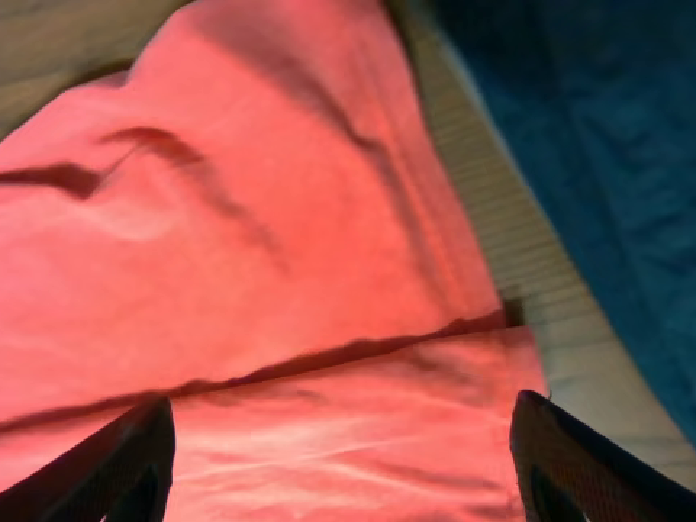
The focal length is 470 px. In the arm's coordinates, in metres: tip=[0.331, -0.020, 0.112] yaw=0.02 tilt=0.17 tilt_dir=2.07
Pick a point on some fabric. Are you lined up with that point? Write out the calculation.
Fabric: pixel (200, 241)
Where the gripper would land: (362, 260)
Error right in the image ≈ -0.075 m
Error up in the image ≈ 0.007 m
Image right, in the arm's axes = (cos(yaw), sin(yaw)) = (cos(0.02), sin(0.02)) = (1.000, 0.020)
Image up, in the arm's axes = (-sin(yaw), cos(yaw)) = (-0.020, 1.000)
Move = error right × image right + error up × image up = -0.075 × (1.000, 0.020) + 0.007 × (-0.020, 1.000) = (-0.075, 0.005) m
New position = tip + move = (0.331, -0.020) + (-0.075, 0.005) = (0.256, -0.015) m
Distance to move = √((-0.075)² + 0.005²) = 0.075 m
Lined up (within 0.02 m)? 0.075 ≥ 0.02, so no
